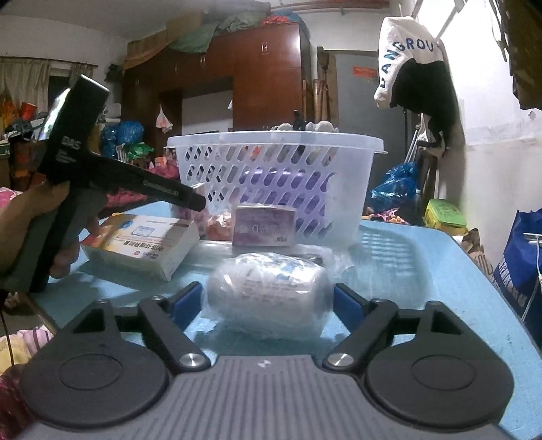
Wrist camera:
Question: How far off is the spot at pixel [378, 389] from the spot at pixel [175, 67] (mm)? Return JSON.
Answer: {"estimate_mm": 3370}

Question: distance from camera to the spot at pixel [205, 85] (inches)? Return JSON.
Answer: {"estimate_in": 102.7}

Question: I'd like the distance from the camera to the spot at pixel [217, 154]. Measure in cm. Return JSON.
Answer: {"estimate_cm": 28.0}

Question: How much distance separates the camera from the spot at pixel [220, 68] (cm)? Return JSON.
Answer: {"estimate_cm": 235.4}

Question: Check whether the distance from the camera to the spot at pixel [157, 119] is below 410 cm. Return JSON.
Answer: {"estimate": true}

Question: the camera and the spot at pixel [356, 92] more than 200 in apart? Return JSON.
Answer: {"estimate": false}

